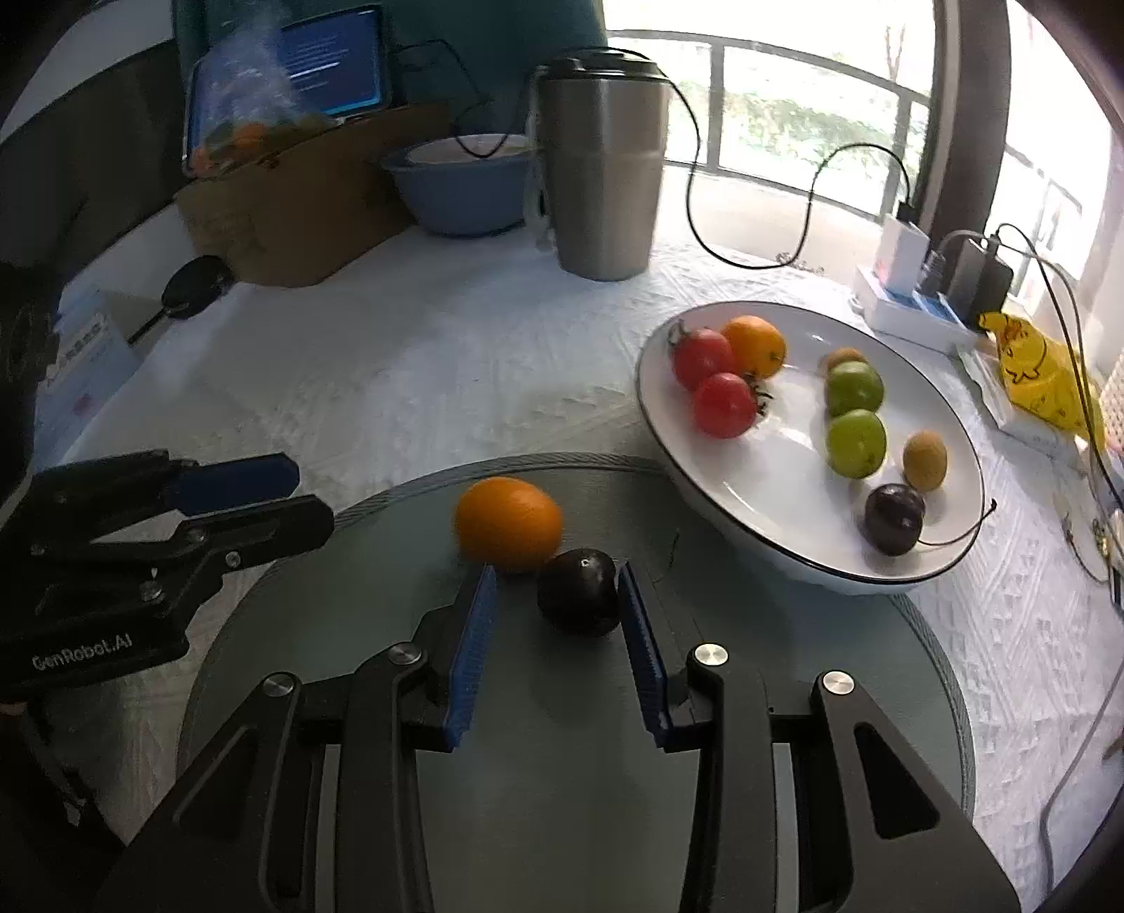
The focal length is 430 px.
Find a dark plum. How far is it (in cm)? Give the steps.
Location: (580, 591)
Endpoints: (578, 548), (578, 635)
Size in the image = 635 - 548 = 87 px
Physical size ≈ 2.6 cm
Depth = focal length * physical size / size in the image = 430 * 2.6 / 87 = 12.9 cm
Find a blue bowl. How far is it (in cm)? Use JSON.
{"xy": [464, 184], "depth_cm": 28.9}
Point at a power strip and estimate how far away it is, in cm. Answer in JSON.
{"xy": [912, 303], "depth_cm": 23.3}
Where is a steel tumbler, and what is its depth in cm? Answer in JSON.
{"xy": [604, 168], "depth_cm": 22.4}
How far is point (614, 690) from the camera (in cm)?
12.1
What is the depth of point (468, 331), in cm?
25.3
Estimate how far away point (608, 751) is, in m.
0.108
